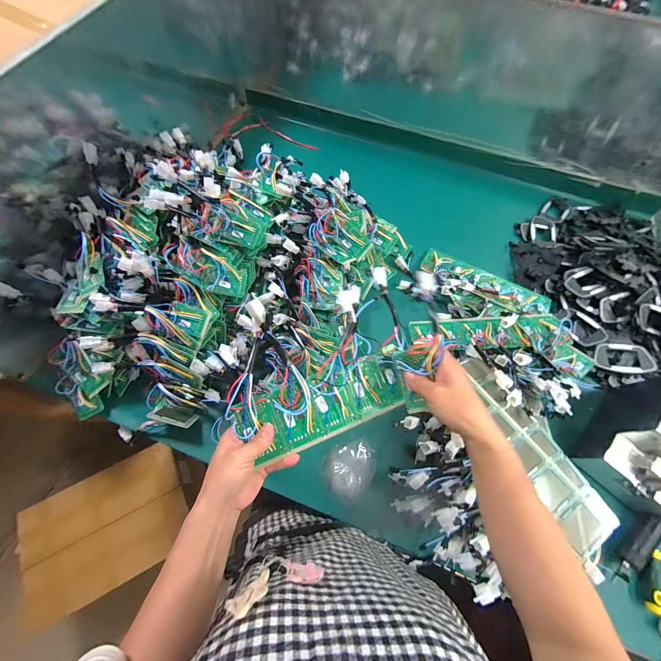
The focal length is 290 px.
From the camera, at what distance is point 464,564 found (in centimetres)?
41.7

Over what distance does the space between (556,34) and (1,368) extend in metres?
1.73

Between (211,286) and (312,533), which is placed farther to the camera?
(211,286)

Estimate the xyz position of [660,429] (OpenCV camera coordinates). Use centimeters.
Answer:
(50.2, 15.0, 44.5)

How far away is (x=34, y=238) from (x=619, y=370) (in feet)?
3.84

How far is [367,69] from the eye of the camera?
3.242ft

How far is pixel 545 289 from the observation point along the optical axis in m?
0.68

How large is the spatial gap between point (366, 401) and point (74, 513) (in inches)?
45.72

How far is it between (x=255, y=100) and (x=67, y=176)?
607 millimetres

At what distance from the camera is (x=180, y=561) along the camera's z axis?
289mm

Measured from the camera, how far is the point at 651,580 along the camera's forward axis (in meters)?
0.47

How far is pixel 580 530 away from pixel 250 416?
0.46 metres

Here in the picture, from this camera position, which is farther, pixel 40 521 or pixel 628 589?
pixel 40 521

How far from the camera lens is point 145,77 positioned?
65.8 cm

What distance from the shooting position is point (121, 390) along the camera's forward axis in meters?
0.57

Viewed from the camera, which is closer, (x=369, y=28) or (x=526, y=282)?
(x=526, y=282)

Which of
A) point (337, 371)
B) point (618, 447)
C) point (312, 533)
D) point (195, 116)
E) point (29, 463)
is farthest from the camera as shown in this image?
point (29, 463)

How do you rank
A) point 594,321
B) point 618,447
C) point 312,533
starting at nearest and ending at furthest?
point 312,533, point 618,447, point 594,321

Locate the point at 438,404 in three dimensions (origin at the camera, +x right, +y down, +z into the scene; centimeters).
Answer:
(11.7, 8.0, 31.7)

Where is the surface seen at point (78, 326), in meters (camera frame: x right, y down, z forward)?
(-0.446, -0.006, 0.517)

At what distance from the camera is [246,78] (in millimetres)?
889

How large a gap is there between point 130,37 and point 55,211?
384 millimetres

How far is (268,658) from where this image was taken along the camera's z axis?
203 millimetres
